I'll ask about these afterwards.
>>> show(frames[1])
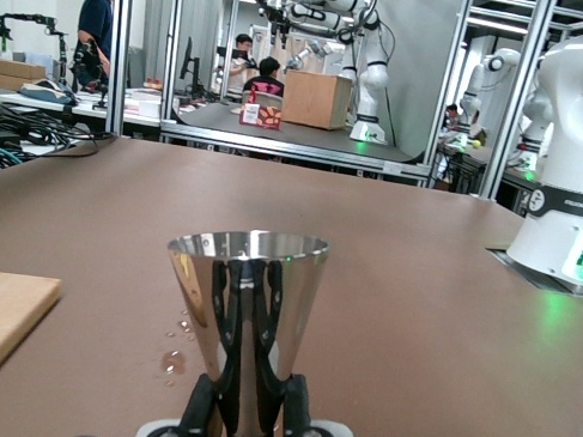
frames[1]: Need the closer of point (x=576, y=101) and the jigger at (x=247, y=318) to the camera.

The jigger at (x=247, y=318)

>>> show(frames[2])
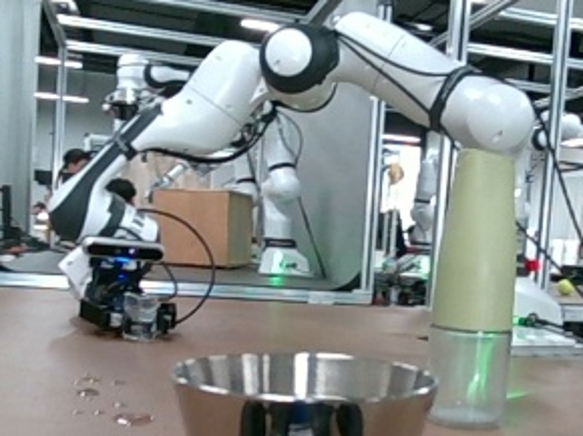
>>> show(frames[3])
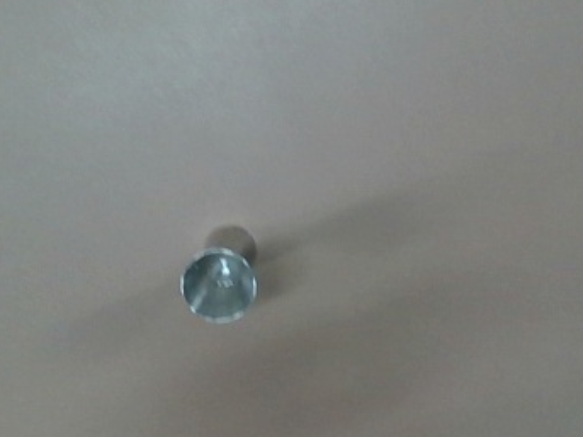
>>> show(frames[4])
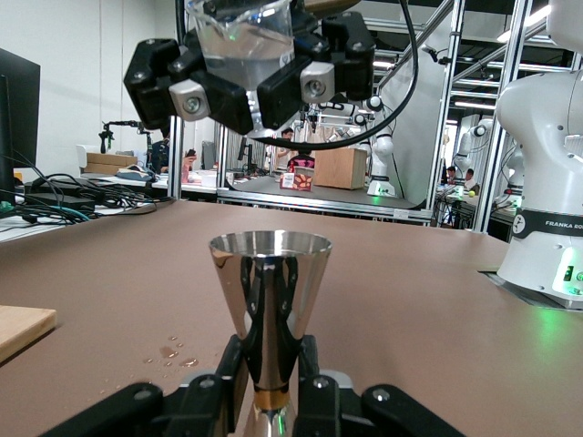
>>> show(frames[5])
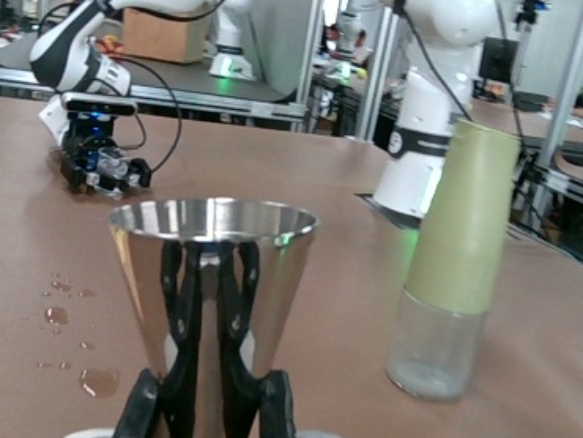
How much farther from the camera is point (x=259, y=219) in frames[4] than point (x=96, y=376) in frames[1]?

822 mm

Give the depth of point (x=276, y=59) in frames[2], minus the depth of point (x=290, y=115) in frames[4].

921 mm

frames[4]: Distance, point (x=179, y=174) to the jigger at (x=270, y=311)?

Roughly 1338 mm

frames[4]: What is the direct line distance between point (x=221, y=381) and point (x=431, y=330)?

Roughly 402 mm

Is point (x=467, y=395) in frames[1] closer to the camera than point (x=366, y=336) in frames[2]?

Yes

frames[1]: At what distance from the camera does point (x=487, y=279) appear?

Roughly 734 mm

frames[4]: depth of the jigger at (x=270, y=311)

Roughly 119 mm

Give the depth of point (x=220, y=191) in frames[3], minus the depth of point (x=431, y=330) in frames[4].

81 mm

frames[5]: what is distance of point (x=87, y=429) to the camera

Roughly 421 mm

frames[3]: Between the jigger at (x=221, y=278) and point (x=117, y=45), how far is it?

Roughly 206 mm

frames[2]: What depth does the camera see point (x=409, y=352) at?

Roughly 1118 mm

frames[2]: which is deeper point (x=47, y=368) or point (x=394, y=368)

Point (x=47, y=368)

